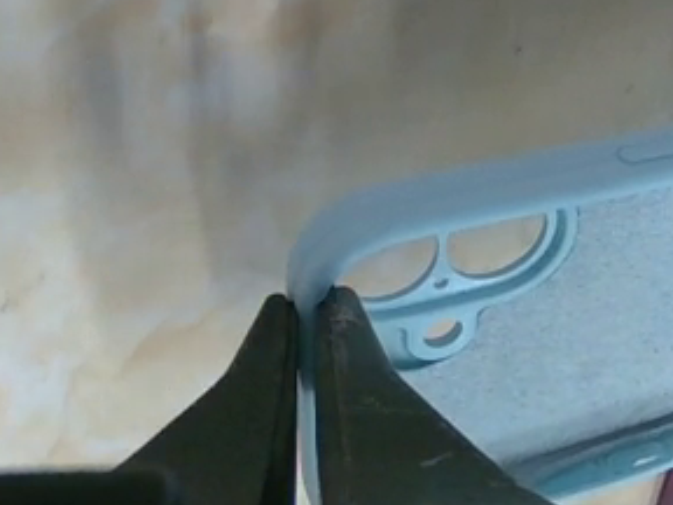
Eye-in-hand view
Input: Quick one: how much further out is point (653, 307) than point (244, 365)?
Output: 5.8 centimetres
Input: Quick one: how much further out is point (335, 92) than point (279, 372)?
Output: 7.6 centimetres
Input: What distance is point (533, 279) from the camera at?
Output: 15.8 centimetres
